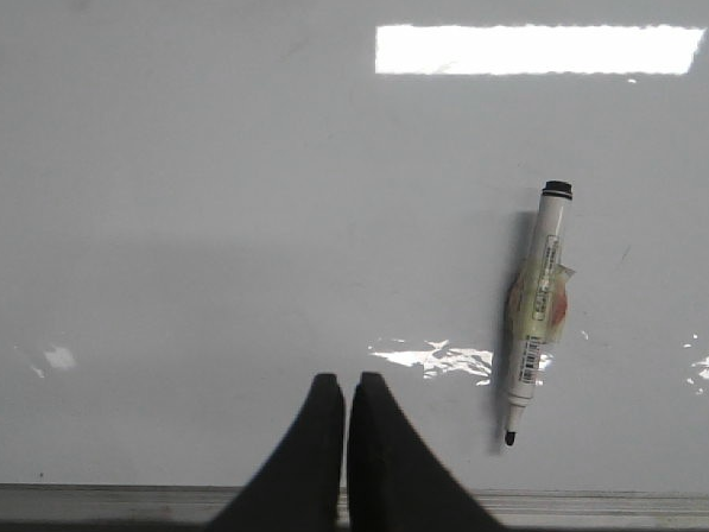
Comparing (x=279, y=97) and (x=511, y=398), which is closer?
(x=511, y=398)

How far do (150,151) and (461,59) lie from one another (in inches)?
7.09

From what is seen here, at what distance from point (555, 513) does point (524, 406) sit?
62 mm

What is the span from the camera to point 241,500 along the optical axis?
72 mm

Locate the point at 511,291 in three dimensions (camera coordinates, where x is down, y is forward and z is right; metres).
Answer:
(0.014, 0.321, 0.085)

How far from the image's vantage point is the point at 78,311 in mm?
311

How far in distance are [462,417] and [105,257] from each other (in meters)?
0.209

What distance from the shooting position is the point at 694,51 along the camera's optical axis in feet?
1.091

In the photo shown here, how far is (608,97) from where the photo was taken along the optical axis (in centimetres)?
33.0

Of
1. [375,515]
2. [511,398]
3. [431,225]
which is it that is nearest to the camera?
[375,515]

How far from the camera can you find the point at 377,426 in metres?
0.091

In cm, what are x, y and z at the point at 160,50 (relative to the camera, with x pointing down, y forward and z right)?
(-11.9, 32.2, -10.7)

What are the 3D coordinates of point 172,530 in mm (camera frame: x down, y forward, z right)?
(134, 303, -92)

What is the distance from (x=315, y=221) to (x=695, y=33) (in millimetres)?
240

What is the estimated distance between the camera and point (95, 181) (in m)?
0.316

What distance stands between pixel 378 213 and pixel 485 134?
0.244ft

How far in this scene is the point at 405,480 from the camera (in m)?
0.078

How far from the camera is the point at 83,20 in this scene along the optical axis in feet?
1.051

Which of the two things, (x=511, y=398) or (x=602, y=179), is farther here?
(x=602, y=179)

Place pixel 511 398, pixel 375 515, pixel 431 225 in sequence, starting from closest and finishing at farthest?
pixel 375 515
pixel 511 398
pixel 431 225

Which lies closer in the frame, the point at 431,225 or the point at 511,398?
the point at 511,398

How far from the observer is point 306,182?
12.67 inches

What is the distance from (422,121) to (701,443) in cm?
22.9
